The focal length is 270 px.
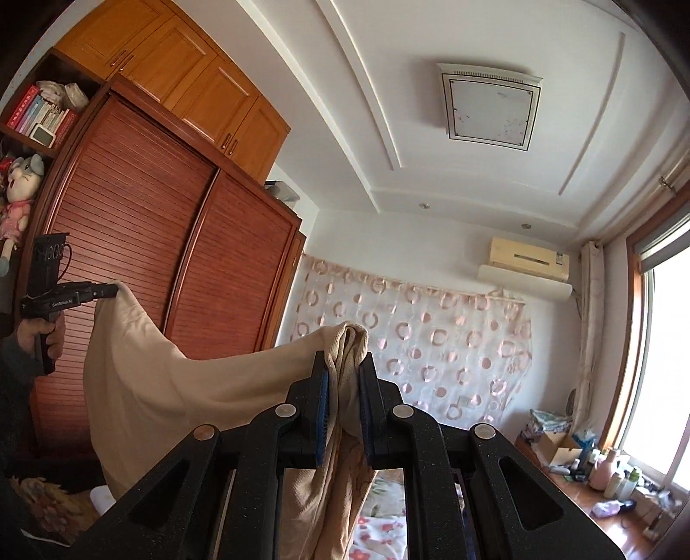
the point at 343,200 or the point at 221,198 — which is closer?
the point at 221,198

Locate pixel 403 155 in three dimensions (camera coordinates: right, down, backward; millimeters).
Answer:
(440, -1002, -1725)

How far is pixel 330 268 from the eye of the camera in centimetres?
263.1

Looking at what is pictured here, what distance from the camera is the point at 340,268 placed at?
259.4cm

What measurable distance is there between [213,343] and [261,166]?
3.559ft

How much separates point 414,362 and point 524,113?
1996 millimetres

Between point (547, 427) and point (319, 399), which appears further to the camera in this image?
point (547, 427)

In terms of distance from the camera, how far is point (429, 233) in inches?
93.64

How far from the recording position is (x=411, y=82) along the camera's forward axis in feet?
3.49

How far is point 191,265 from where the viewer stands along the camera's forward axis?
1.07m

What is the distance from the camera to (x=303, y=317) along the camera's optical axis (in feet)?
8.55

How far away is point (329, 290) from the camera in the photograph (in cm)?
257.3

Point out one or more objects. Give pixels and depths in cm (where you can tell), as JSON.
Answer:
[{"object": "red-brown louvred wardrobe", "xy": [173, 258], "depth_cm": 98.3}, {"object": "beige garment", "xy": [173, 387]}, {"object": "cluttered wooden desk", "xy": [604, 496]}, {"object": "flowered bedsheet", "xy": [380, 534]}]

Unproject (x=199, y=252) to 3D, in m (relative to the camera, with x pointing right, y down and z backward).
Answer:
(-0.659, -0.191, -1.096)

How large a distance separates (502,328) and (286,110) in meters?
2.31

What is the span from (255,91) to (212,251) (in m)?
1.03

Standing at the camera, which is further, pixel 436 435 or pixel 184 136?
pixel 184 136

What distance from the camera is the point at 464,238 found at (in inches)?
88.61
